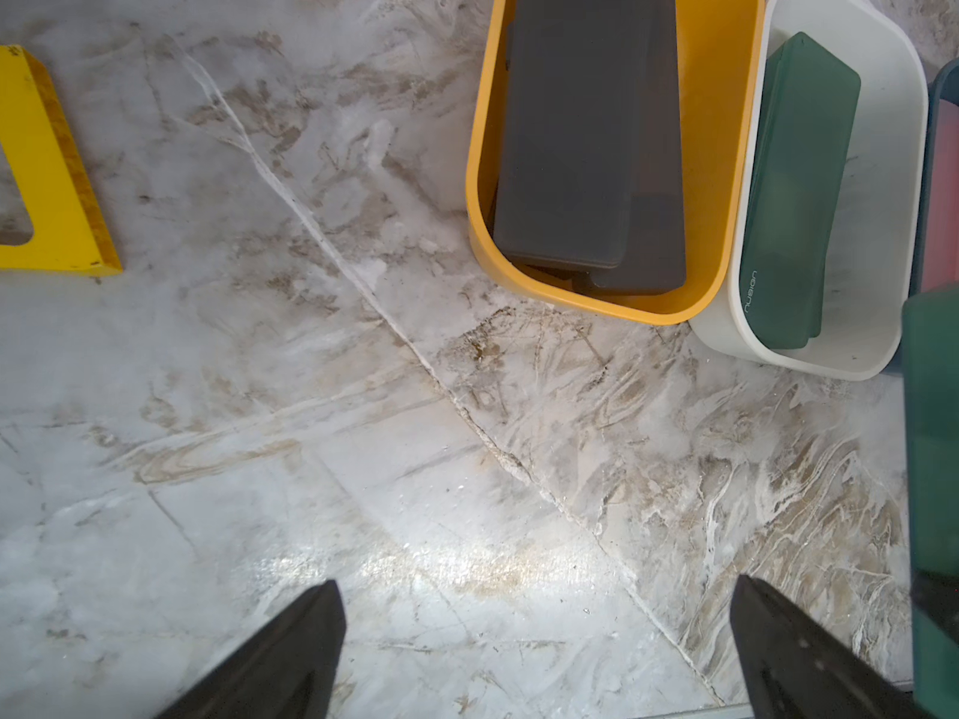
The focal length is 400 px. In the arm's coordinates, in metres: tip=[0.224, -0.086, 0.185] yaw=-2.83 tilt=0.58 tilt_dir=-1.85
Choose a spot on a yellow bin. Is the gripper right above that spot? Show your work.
Yellow bin: at (718, 26)
Spot straight below the gripper: (444, 461)
Error right in the image ≈ 0.181 m
Error up in the image ≈ 0.275 m
Image right, in the arm's axes = (cos(yaw), sin(yaw)) = (cos(-2.83), sin(-2.83)) = (-0.952, -0.307)
Image up, in the arm's axes = (-sin(yaw), cos(yaw)) = (0.307, -0.952)
Move = error right × image right + error up × image up = 0.181 × (-0.952, -0.307) + 0.275 × (0.307, -0.952) = (-0.088, -0.317) m
Goal = tip + move = (0.224, -0.086) + (-0.088, -0.317) = (0.136, -0.403) m
Length of the move = √((-0.088)² + (-0.317)²) = 0.329 m
Lined up (within 0.02 m)? 0.329 ≥ 0.02, so no
